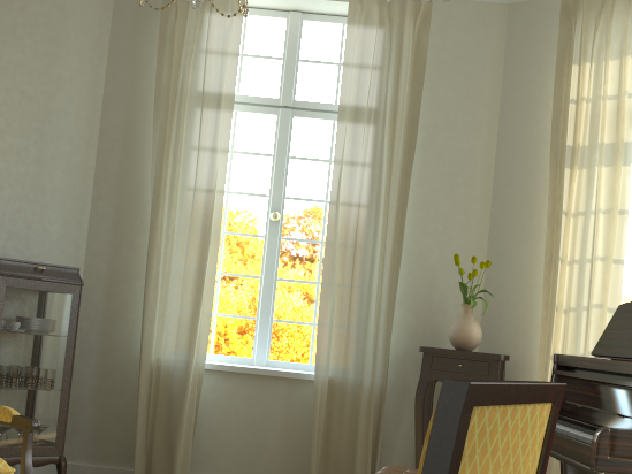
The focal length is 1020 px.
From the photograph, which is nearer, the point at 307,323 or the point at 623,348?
the point at 623,348

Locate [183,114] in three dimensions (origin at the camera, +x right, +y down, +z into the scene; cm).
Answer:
(-88, -82, 678)

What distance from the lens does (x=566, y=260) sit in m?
6.37

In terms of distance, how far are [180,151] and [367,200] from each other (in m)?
1.28

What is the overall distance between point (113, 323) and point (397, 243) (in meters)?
1.97

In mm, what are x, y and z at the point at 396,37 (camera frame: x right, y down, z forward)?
(529, -1322, 6866)

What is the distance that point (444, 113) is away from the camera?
276 inches

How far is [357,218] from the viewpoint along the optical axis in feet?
22.2

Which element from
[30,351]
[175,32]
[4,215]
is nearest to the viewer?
[30,351]

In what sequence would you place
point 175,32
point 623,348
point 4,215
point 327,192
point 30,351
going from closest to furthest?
point 623,348 < point 30,351 < point 4,215 < point 175,32 < point 327,192

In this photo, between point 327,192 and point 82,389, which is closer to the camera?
point 82,389

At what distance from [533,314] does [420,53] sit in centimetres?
186

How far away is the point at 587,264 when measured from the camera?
6.26m

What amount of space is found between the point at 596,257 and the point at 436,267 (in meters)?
1.10

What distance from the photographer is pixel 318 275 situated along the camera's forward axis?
719cm

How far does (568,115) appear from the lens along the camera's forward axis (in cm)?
653

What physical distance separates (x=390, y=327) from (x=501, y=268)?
33.0 inches

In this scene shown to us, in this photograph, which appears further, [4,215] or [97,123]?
[97,123]

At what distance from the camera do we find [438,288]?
691cm

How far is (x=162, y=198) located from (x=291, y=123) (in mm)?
1152

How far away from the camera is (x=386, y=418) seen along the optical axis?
6.82 m

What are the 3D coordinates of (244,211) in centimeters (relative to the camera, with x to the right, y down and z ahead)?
(-51, -18, 721)

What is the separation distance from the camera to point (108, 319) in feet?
22.2
